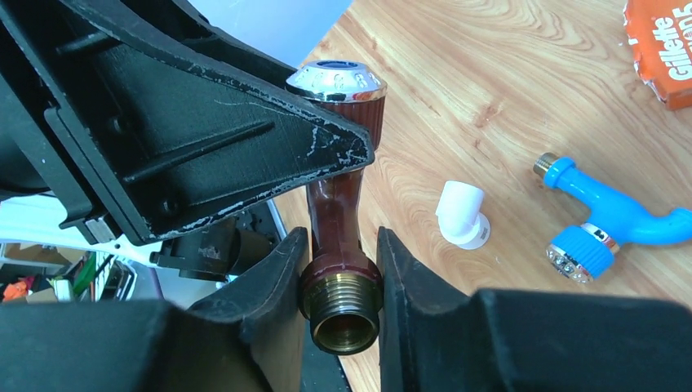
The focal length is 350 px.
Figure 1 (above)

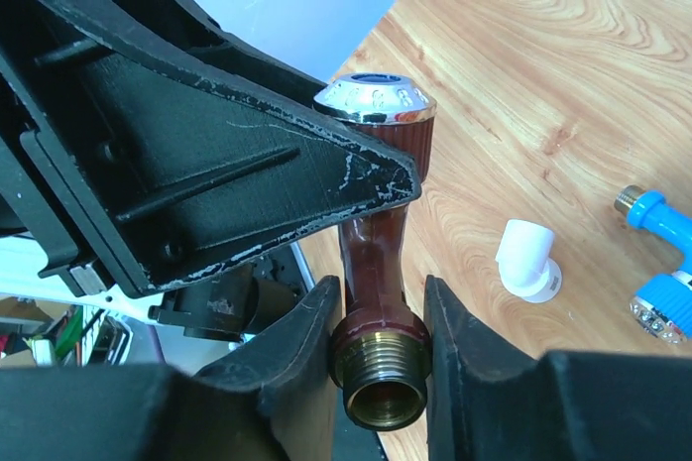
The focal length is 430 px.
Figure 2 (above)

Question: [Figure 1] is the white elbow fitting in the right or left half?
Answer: right

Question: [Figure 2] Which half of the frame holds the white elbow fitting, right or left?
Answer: right

